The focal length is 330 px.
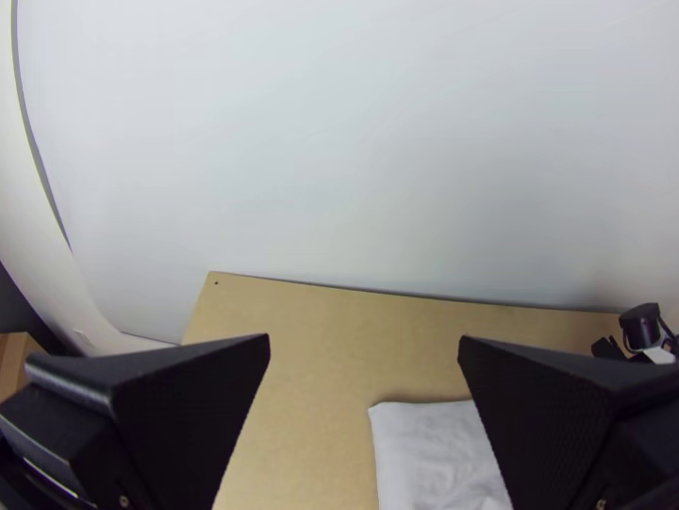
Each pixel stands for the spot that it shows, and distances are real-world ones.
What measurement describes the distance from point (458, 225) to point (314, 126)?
0.285 meters

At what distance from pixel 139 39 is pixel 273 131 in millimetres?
261

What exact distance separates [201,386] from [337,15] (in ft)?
1.322

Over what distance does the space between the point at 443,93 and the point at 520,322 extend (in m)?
0.479

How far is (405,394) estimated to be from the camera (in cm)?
47.0

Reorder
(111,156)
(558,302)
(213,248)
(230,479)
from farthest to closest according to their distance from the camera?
(558,302) → (213,248) → (111,156) → (230,479)

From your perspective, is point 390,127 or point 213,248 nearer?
point 390,127

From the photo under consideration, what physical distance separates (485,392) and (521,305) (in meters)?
0.692

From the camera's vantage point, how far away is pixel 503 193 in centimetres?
47.0

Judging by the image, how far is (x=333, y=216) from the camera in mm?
520

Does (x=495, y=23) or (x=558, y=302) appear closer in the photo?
(x=495, y=23)

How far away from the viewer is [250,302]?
56.7cm

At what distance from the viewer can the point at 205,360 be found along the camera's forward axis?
0.226 ft

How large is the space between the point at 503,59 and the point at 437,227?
0.953ft

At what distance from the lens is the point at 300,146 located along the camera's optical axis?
1.441 feet

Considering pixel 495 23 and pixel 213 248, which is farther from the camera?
pixel 213 248

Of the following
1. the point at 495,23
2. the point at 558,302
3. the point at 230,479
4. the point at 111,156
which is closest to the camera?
the point at 495,23

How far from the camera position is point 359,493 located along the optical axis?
0.351 meters

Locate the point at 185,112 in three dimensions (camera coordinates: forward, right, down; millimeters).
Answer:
(402, -226, -204)

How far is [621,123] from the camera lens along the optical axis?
0.349 meters

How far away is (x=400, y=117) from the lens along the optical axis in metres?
0.403

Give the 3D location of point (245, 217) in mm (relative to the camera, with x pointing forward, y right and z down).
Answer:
(526, -156, -62)

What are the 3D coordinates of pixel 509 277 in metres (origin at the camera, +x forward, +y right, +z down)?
(0.602, 0.346, 0.045)
